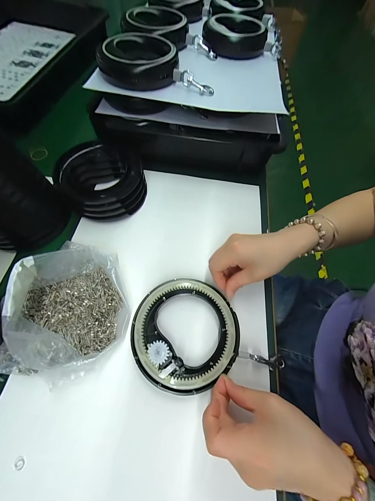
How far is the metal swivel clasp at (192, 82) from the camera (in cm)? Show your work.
Edge pixels: (181, 73), (212, 96)
True size ≈ 6.5 cm
Apparent size = √((212 - 181)² + (96 - 73)²) = 39 px
Focal length ≈ 200 px
Distance from the camera = focal length · true size / apparent size = 200 · 6.5 / 39 = 33.3 cm
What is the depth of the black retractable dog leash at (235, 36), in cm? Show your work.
Edge pixels: (202, 36), (267, 36)
True size ≈ 13.5 cm
Apparent size = 267 - 202 = 65 px
Distance from the camera = focal length · true size / apparent size = 200 · 13.5 / 65 = 41.5 cm
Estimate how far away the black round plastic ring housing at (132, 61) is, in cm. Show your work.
Edge pixels: (96, 60), (178, 60)
True size ≈ 13.7 cm
Apparent size = 178 - 96 = 82 px
Distance from the camera = focal length · true size / apparent size = 200 · 13.7 / 82 = 33.4 cm
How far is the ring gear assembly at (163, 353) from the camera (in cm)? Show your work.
Edge pixels: (184, 278), (184, 395)
True size ≈ 14.6 cm
Apparent size = 395 - 278 = 117 px
Distance from the camera = focal length · true size / apparent size = 200 · 14.6 / 117 = 25.0 cm
